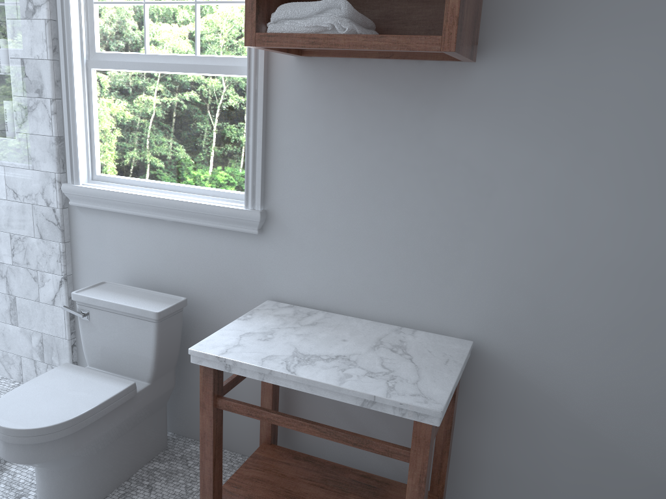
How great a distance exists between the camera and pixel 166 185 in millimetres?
2473

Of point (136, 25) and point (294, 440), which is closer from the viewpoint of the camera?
point (294, 440)

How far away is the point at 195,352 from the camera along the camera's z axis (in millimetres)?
1849

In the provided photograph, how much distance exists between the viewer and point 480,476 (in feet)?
7.11

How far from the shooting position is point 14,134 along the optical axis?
4993 mm

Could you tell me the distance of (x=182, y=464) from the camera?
249 cm

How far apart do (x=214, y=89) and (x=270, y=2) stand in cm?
1279

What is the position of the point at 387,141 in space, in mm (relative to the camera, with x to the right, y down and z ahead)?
(193, -378, 2024)

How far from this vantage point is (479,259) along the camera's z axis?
1994 millimetres

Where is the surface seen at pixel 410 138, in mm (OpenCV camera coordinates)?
(266, -383, 1993)

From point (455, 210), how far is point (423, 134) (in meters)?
0.29

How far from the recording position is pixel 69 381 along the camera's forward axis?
221cm

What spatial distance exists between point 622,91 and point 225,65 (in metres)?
1.43

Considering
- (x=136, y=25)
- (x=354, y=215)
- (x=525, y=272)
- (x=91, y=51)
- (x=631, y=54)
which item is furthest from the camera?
(x=136, y=25)

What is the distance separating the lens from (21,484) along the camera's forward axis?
7.59 ft

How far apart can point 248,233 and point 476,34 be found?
3.69 ft

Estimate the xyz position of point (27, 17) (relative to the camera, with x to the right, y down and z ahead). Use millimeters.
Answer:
(-2821, -2142, 5328)

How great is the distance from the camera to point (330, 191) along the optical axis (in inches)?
84.6

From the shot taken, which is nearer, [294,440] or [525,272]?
[525,272]

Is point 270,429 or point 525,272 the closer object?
point 525,272

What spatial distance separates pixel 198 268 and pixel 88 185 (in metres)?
0.64

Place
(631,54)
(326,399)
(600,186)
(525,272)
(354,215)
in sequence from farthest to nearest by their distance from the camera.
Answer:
(326,399), (354,215), (525,272), (600,186), (631,54)

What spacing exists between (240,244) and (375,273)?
22.8 inches
